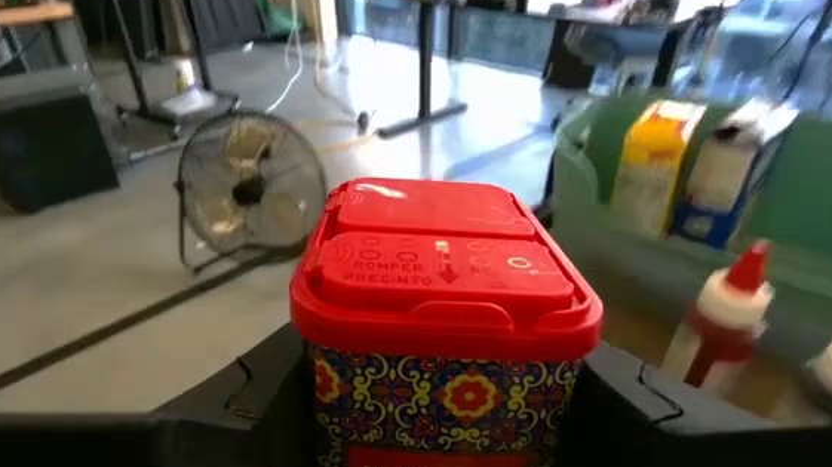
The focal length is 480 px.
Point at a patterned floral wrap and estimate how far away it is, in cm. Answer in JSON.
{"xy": [469, 393], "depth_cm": 7.0}
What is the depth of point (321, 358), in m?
0.070
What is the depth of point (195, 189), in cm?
169.0
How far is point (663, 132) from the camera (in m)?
0.347
